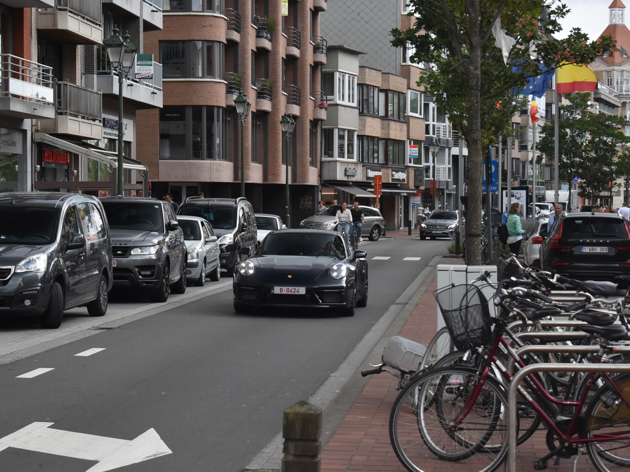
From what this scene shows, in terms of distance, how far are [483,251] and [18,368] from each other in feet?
57.3

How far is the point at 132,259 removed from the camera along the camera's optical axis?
1848cm

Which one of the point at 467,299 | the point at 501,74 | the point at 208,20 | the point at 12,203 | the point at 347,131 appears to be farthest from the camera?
the point at 347,131

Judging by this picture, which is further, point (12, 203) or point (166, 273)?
point (166, 273)

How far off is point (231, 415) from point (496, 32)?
10.5 m

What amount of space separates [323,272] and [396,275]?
11.1 meters

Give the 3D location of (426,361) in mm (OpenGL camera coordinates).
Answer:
(860, -975, -8231)

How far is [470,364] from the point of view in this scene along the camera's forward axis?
648 centimetres

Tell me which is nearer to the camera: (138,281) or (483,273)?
(483,273)

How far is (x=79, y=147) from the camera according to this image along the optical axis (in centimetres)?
3171

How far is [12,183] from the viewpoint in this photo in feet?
101

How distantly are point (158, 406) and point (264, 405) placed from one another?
915mm

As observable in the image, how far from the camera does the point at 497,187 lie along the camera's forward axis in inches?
2299

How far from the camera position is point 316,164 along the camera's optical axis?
6600 centimetres

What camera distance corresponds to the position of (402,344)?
8531 mm

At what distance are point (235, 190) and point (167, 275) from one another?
120 ft

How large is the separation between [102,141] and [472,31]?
1070 inches

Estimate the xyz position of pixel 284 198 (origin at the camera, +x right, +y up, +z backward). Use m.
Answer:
(-1.80, 2.22, -62.74)

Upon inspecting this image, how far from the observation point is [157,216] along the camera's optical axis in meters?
19.9

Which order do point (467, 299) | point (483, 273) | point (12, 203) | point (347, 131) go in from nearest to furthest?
point (467, 299), point (483, 273), point (12, 203), point (347, 131)

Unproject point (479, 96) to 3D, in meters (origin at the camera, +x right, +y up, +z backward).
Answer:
(1.95, 1.65, -12.67)

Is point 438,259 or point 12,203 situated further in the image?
point 438,259

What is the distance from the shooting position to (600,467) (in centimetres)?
610
